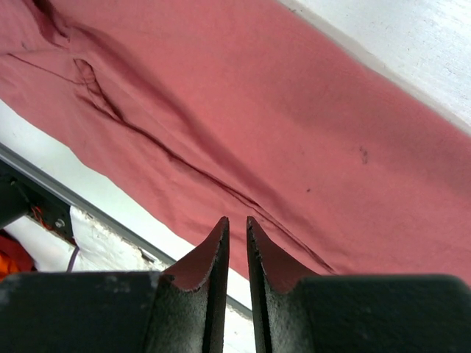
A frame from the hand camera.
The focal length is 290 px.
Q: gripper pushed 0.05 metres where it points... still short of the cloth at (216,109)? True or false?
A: true
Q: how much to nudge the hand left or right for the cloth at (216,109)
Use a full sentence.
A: The lateral move that lines the hand up with the cloth at (216,109) is 0.018 metres to the left.
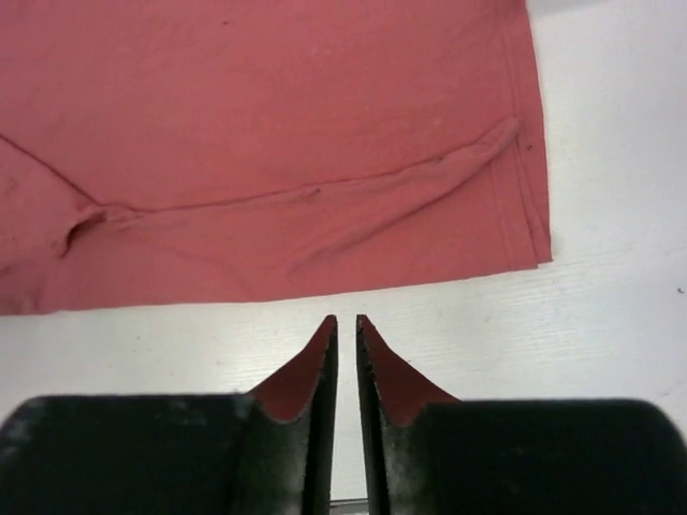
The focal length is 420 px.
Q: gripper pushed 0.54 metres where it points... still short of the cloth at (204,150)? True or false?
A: false
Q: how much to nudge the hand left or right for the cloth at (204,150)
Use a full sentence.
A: The lateral move that lines the hand up with the cloth at (204,150) is 0.138 metres to the left.
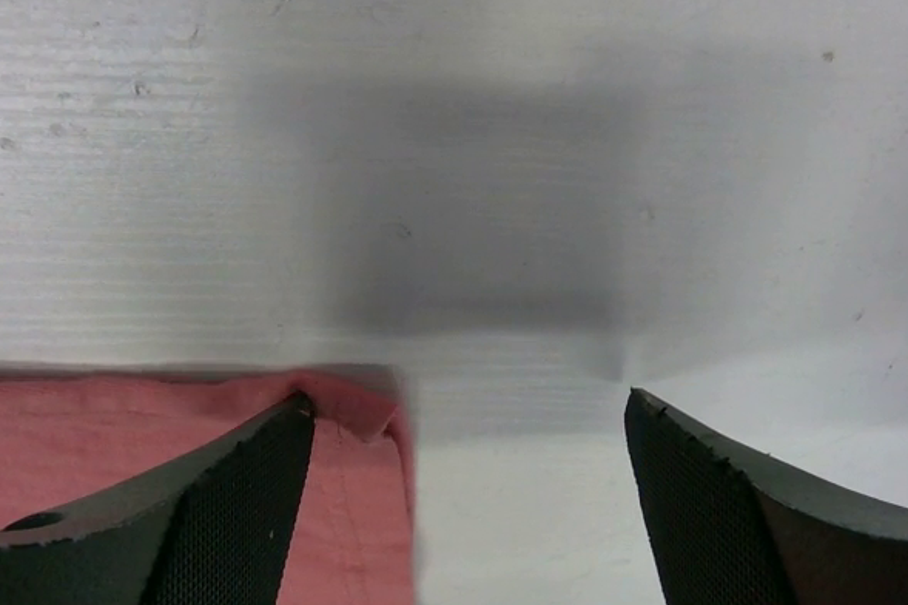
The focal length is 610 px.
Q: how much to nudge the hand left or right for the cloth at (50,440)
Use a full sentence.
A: The lateral move that lines the hand up with the cloth is 0.106 metres to the left.
